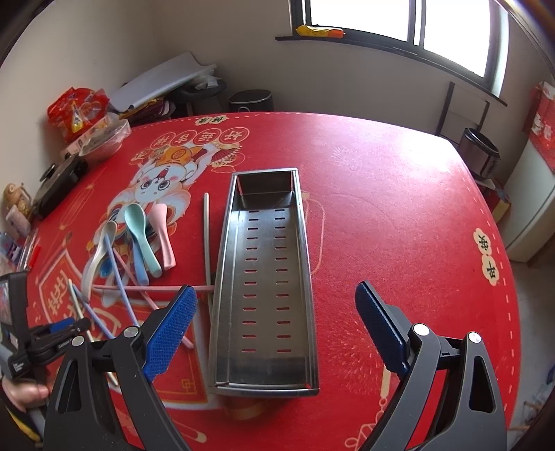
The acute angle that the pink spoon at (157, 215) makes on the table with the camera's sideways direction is 65°.
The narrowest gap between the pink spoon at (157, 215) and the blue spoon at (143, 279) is 0.027 m.
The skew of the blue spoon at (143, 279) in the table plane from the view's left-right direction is 63°.
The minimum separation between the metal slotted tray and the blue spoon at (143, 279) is 0.111 m.
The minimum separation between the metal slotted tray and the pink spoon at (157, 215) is 0.073 m.
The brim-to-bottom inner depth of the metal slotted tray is 0.040 m.
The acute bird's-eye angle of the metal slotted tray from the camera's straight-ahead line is 3°.
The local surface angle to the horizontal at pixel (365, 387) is 0°.
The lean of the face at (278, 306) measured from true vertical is 89°.
